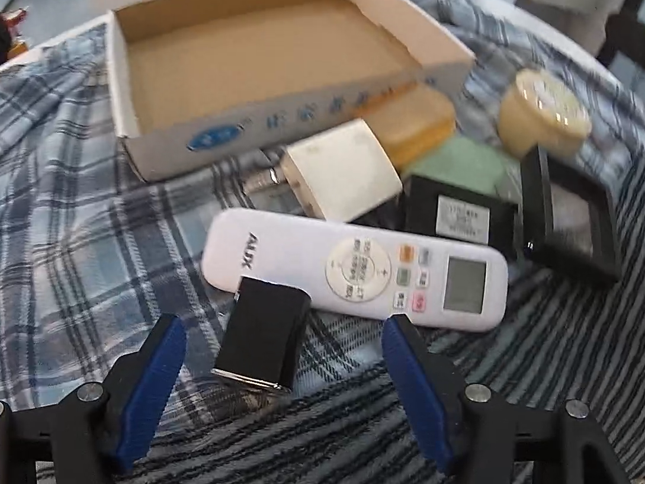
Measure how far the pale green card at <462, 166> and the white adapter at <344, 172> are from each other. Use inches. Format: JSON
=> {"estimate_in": 3.3}
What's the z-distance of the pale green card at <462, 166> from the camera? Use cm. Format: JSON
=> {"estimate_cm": 20.3}
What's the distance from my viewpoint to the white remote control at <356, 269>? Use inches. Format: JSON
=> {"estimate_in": 6.3}
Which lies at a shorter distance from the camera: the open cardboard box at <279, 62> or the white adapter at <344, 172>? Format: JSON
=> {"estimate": "white adapter"}
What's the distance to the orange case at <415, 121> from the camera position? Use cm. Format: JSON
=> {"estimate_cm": 19.2}
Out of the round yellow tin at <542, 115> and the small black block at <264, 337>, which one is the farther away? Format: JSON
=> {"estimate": "round yellow tin"}
